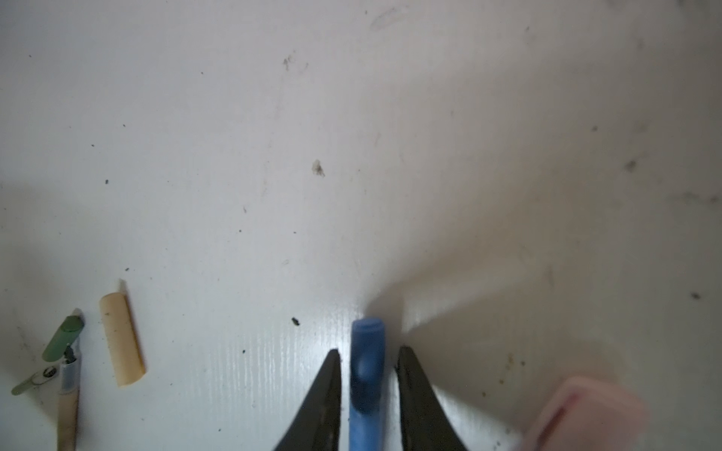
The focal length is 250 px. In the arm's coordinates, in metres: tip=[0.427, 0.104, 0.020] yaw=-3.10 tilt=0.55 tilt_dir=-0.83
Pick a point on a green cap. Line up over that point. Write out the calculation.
Green cap: at (69, 331)
Going straight down, the gripper lands at: (366, 363)
Error right in the image ≈ -0.255 m
Error up in the image ≈ -0.036 m (measured in the arm's xy plane; from this camera angle, the point appears above the landing spot)
Image right, in the arm's axes = (cos(yaw), sin(yaw)) = (cos(-3.10), sin(-3.10)) = (-0.999, -0.042)
Image up, in the arm's axes = (-sin(yaw), cos(yaw)) = (0.042, -0.999)
Move = error right × image right + error up × image up = -0.255 × (-0.999, -0.042) + (-0.036) × (0.042, -0.999) = (0.253, 0.047) m
Target = tip + move = (0.427, 0.104) + (0.253, 0.047) = (0.680, 0.151) m
Distance to move = √(0.253² + 0.047²) = 0.257 m
Lined up before the move (within 0.02 m)? 0.257 ≥ 0.02, so no
